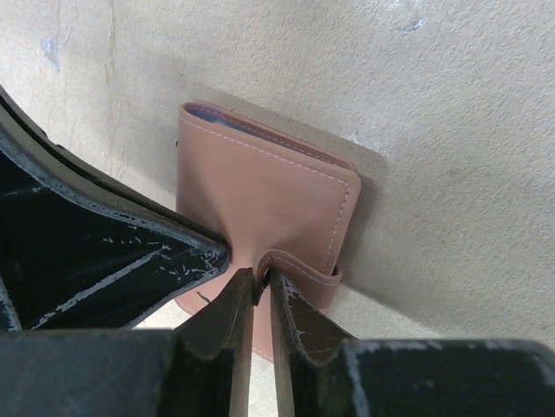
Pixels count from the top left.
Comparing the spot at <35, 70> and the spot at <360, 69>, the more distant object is the spot at <35, 70>.
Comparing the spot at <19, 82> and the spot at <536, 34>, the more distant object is the spot at <19, 82>.
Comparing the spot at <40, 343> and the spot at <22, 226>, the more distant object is the spot at <22, 226>.
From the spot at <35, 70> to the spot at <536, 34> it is 24.1cm.
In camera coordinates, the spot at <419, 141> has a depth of 11.8cm.
